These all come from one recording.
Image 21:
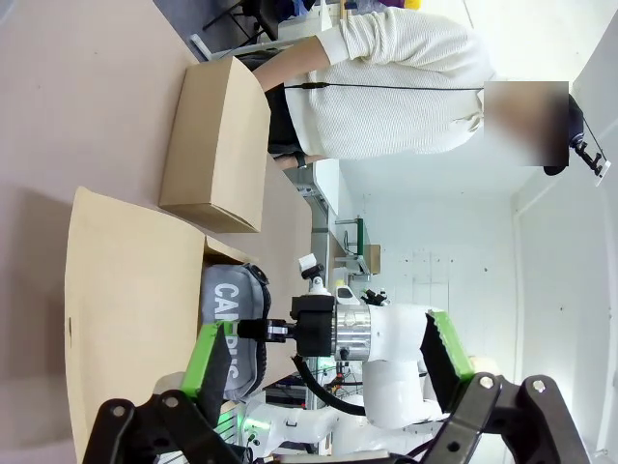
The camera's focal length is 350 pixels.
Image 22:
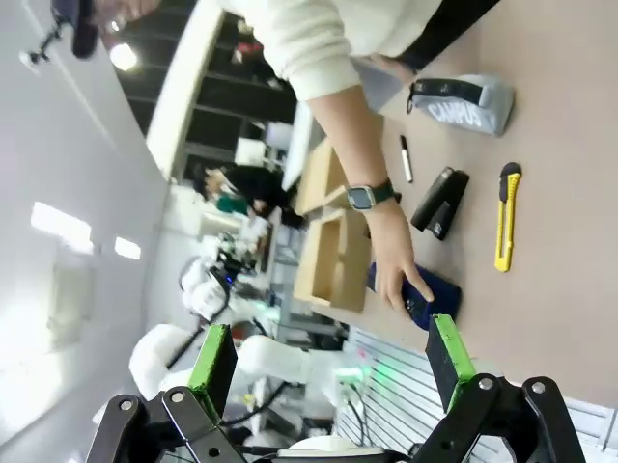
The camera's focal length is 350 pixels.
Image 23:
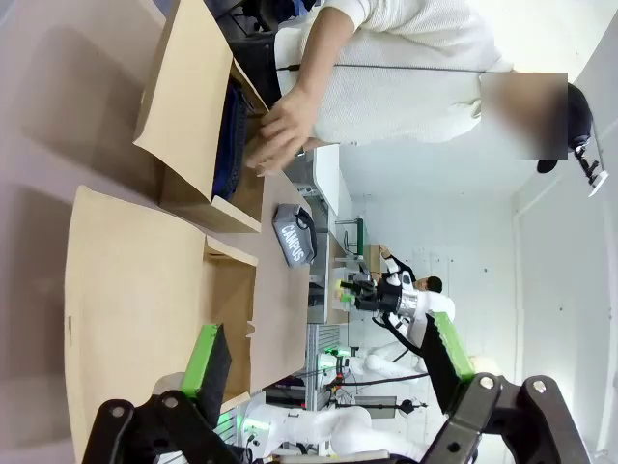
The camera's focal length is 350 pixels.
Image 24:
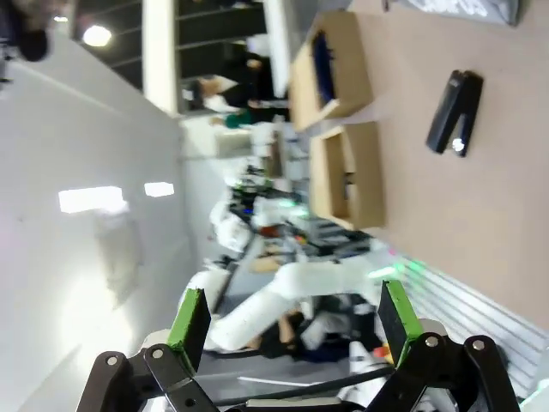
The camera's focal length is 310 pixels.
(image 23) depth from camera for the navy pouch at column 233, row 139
51.6 centimeters
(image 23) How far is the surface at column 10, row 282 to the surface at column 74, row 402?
12.6 centimeters
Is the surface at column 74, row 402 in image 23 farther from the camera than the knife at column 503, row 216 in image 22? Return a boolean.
false
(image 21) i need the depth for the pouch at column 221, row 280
51.8 centimeters
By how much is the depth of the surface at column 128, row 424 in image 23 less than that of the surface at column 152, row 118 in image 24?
443.1 centimeters
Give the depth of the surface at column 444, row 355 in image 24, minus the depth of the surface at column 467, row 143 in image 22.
-45.0 centimeters
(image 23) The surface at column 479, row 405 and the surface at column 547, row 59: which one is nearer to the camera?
the surface at column 479, row 405
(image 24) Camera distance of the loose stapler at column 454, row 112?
34.0 centimeters
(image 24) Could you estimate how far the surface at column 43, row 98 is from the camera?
181.5 centimeters
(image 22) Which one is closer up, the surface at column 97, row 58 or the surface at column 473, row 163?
the surface at column 473, row 163
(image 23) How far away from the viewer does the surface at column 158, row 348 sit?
32.4 centimeters
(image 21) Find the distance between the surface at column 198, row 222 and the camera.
55.4 centimeters
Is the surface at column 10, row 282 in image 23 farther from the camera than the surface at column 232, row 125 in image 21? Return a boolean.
false
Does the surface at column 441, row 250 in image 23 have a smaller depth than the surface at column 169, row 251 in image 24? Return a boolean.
true
